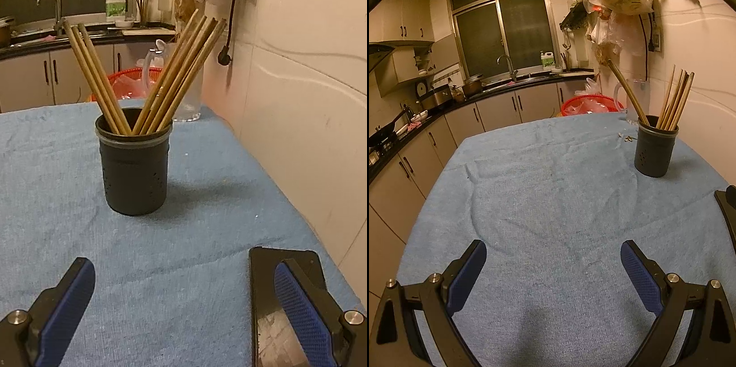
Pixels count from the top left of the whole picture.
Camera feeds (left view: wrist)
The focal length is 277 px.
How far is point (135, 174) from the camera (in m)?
0.279
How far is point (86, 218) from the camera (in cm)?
29.9
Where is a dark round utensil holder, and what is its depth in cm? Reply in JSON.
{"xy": [137, 174], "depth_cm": 28.0}
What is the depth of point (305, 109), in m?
0.441
